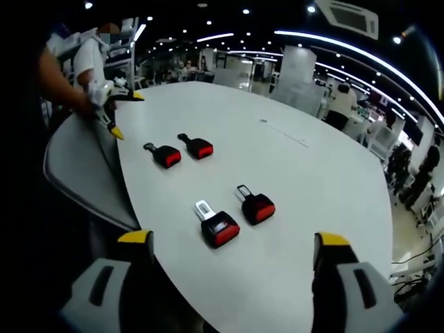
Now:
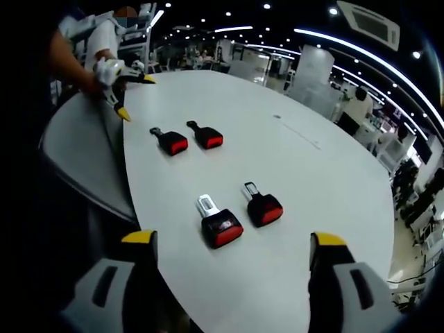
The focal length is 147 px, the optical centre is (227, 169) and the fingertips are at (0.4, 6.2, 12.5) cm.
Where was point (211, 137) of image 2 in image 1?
[202, 148]
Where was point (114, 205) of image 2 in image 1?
[117, 217]
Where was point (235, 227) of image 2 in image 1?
[232, 226]
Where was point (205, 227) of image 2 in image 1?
[205, 229]
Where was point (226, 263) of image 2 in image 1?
[227, 262]
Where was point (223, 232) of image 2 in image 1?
[221, 232]
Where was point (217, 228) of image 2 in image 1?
[216, 229]
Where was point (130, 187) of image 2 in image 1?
[131, 201]
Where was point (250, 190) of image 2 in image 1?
[242, 192]
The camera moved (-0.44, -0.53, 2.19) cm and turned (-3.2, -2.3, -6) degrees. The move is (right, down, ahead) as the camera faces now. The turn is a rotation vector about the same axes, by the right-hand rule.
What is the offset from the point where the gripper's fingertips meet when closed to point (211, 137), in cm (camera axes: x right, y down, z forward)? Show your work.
In image 1: (202, 148)
Lens distortion: small
Corrected for the turn = (202, 148) rotated by (3.2, 2.3, 6) degrees = (211, 137)
Shift in x = 211 − 211 = 0 px, too small to triangulate
Depth ≈ 34.2 cm
Right of the camera ≈ -3.8 cm
Down from the camera ≈ -7.6 cm
Offset = (right, down, depth) − fingertips = (-3.8, -7.6, 34.2) − (0.4, 6.2, 12.5) = (-4.2, -13.8, 21.7) cm
If I closed now, would that point be between the fingertips? no
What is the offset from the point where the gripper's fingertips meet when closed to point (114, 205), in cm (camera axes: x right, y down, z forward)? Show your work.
In image 1: (117, 217)
Lens distortion: too large to triangulate
Depth ≈ 18.3 cm
Right of the camera ≈ -18.5 cm
Down from the camera ≈ 6.0 cm
Offset = (right, down, depth) − fingertips = (-18.5, 6.0, 18.3) − (0.4, 6.2, 12.5) = (-18.9, -0.2, 5.8) cm
If I closed now, would that point be between the fingertips? no
